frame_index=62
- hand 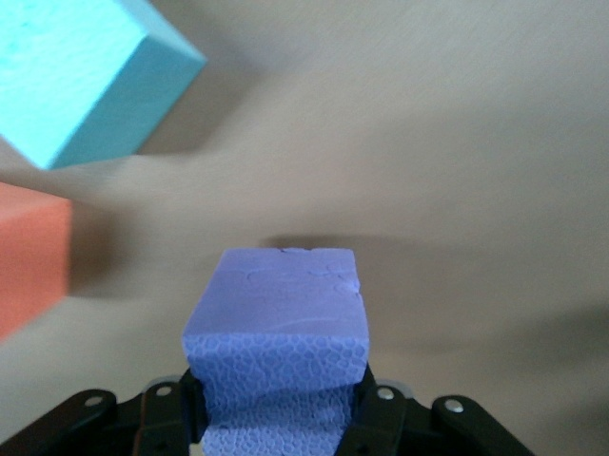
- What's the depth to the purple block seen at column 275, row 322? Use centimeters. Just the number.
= 12
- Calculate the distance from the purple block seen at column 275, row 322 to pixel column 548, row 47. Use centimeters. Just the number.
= 16
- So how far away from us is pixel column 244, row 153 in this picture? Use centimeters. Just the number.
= 18
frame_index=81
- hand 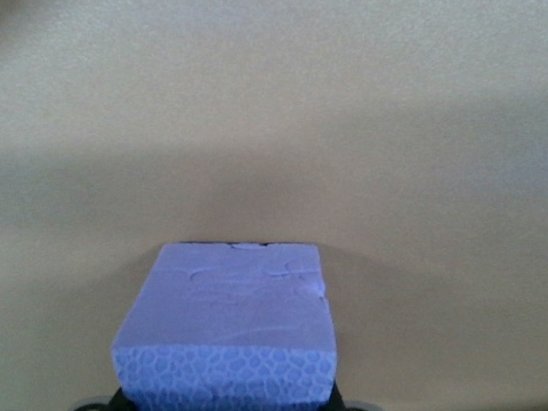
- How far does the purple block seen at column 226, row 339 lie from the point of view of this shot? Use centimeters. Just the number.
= 11
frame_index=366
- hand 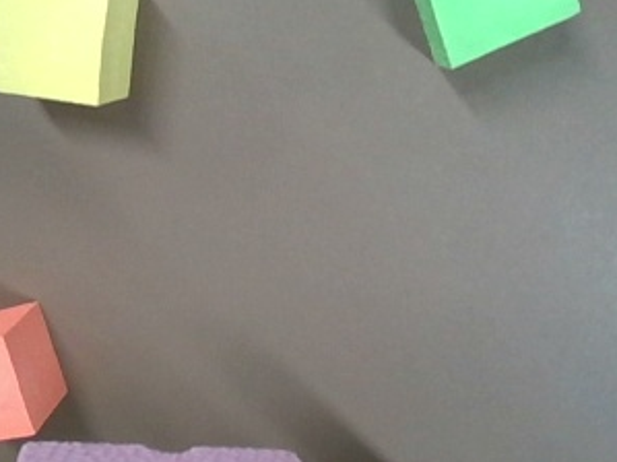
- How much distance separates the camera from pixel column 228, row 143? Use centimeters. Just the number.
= 45
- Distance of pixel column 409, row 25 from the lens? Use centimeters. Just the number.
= 44
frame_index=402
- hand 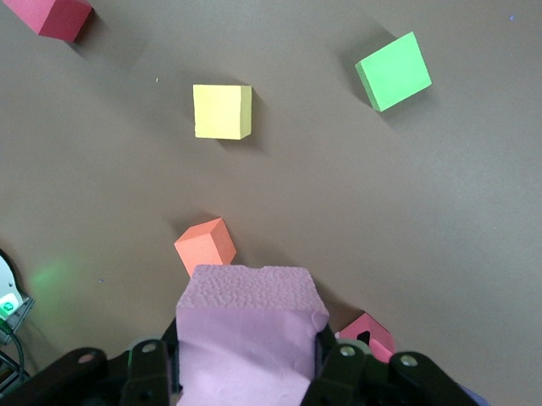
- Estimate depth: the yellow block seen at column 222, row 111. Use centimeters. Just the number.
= 40
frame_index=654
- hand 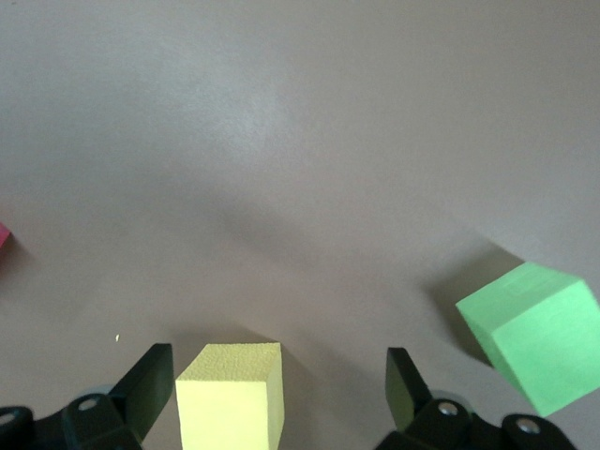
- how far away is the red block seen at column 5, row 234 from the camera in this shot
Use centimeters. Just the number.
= 30
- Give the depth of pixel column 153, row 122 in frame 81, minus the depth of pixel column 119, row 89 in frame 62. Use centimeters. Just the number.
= 3
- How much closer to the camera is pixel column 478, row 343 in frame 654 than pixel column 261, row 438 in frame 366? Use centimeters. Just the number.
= 22
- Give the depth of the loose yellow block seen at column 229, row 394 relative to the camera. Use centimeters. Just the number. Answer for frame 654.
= 23
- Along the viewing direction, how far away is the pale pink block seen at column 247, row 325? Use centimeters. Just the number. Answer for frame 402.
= 12
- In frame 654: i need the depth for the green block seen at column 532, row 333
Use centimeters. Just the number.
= 21
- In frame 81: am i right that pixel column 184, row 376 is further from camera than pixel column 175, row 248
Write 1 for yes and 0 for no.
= 0
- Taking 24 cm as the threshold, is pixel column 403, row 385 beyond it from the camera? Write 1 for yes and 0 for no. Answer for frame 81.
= 0
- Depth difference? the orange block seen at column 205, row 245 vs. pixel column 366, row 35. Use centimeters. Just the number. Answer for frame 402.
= 6
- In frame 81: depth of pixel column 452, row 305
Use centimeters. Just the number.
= 17
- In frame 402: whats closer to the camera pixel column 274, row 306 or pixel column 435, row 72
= pixel column 274, row 306
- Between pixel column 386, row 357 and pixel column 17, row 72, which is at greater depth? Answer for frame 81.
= pixel column 386, row 357
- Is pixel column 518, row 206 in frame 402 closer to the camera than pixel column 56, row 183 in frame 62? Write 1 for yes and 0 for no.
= 0
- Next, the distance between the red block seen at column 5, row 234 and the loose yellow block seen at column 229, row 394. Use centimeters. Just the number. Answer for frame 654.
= 23
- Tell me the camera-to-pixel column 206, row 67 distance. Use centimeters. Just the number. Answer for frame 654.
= 27
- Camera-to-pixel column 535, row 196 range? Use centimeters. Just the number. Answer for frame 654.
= 26
